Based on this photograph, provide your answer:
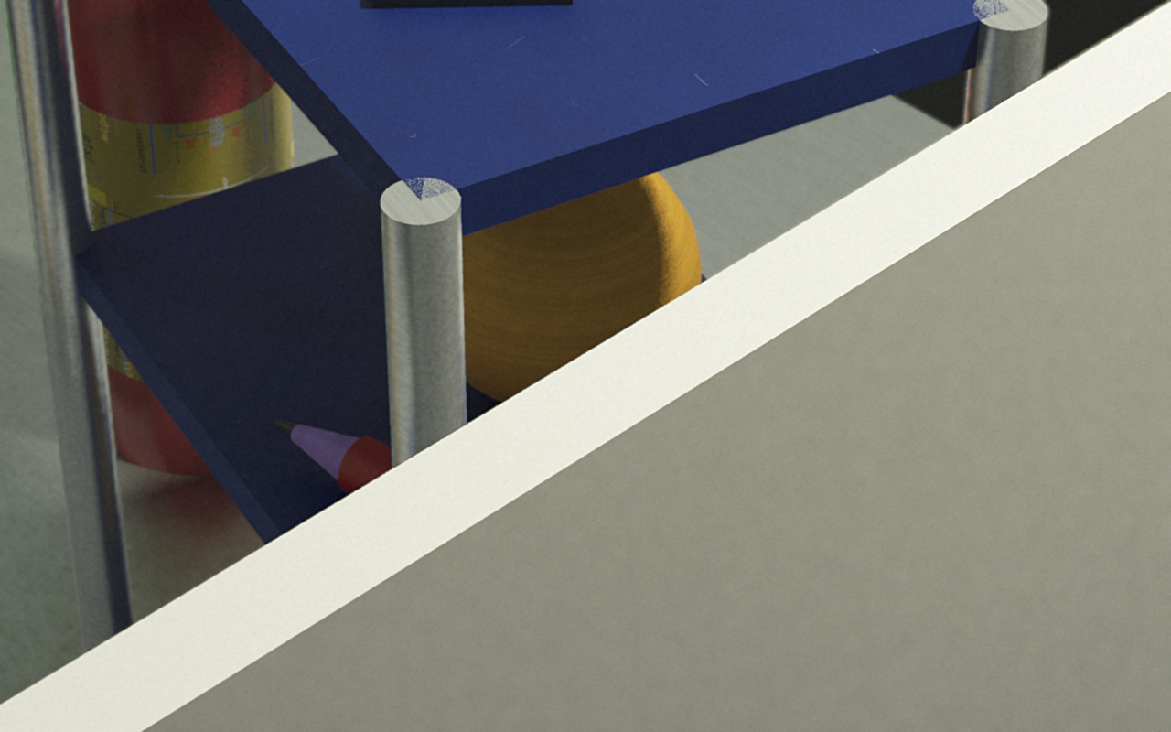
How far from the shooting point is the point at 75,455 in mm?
1079

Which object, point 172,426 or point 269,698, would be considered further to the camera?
point 172,426

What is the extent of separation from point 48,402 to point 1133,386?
61.6cm

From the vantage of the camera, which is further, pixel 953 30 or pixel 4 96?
pixel 4 96

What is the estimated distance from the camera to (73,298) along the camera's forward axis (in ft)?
3.415

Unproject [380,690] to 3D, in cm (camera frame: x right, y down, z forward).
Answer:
(-3.4, 5.4, 58.7)

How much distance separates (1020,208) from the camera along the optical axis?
664 mm

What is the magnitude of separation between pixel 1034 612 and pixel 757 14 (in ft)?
0.546

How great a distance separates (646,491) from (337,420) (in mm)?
364

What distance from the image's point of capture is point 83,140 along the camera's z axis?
115.8 cm

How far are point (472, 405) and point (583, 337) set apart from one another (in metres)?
0.059

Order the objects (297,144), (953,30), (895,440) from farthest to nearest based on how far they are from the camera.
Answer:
(297,144) > (953,30) > (895,440)

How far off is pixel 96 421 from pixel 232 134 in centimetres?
12.6

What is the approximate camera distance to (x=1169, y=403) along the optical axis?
747 millimetres

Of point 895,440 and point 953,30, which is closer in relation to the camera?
point 895,440

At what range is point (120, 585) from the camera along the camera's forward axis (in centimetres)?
111.6

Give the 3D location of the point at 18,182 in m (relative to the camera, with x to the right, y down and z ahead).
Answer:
(-0.221, -0.072, 1.370)

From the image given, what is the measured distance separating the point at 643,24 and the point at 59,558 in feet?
1.467

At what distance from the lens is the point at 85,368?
1058mm

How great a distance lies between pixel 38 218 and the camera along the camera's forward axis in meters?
1.024

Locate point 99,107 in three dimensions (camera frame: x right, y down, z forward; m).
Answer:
(-0.158, -0.084, 1.143)

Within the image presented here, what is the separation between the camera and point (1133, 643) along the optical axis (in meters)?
0.789

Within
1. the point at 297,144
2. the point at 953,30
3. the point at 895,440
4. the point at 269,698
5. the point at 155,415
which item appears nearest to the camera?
the point at 269,698
